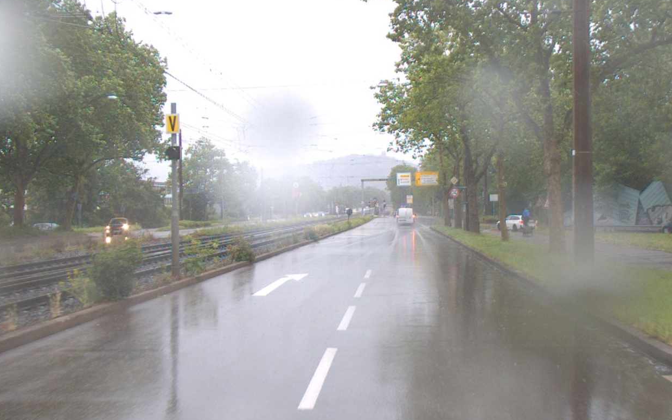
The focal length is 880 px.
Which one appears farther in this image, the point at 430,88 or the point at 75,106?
the point at 75,106

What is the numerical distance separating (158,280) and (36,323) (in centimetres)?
527

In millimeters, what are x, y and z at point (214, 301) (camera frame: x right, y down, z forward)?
(-2567, 1848, 18831)

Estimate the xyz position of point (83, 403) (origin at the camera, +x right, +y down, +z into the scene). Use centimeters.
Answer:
(-200, 146, 709)

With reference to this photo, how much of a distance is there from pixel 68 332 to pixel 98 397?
4.02 m

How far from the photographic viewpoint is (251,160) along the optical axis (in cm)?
1900

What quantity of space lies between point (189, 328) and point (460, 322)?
42.4 metres

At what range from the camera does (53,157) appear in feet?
228

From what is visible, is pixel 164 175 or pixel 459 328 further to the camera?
pixel 459 328

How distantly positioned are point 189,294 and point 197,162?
2.68m

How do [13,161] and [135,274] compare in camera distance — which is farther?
[13,161]

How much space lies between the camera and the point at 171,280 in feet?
55.6

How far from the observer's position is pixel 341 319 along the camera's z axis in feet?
40.9

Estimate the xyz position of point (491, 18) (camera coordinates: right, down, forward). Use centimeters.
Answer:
(471, -553, 2622)

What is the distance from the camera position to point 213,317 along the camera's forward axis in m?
18.8

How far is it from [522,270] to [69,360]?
13638 millimetres

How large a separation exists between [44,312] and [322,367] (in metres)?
6.45

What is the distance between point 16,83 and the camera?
52.8m

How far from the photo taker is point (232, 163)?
1903 centimetres

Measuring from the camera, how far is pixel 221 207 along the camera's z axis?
1900 centimetres

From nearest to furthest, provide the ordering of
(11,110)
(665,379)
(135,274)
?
(665,379) < (135,274) < (11,110)

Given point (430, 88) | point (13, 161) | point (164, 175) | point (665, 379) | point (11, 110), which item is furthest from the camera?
point (13, 161)

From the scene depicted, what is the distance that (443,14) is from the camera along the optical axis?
28.6 m
